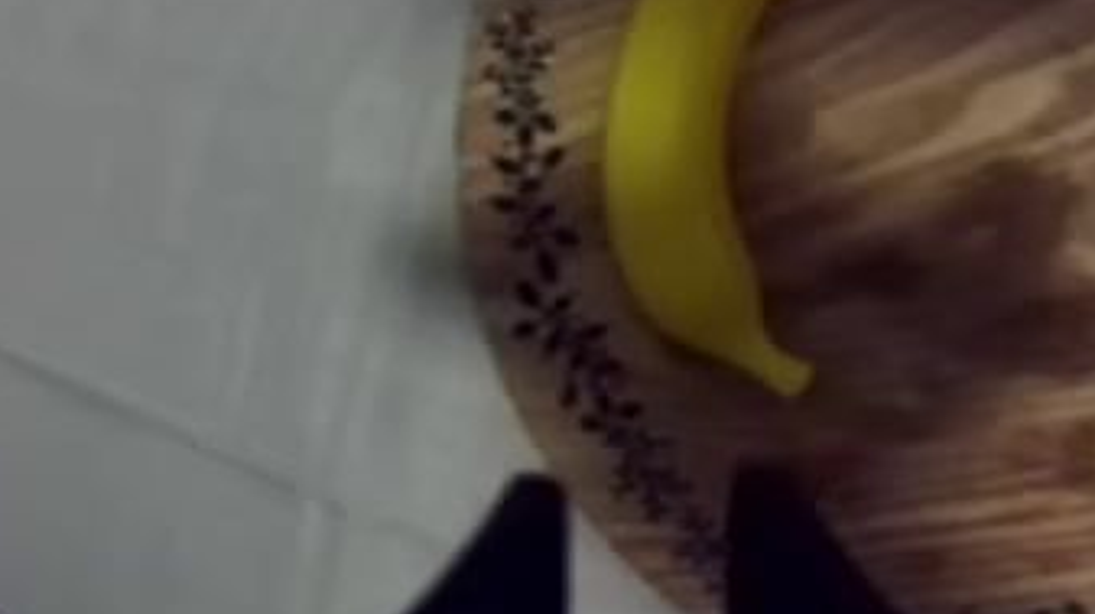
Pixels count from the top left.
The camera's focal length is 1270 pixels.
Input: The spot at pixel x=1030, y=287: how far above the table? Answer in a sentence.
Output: It's 0 mm up.
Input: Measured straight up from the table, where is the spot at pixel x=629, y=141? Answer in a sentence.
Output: Its height is 34 mm.
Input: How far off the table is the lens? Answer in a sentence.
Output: It's 347 mm up.
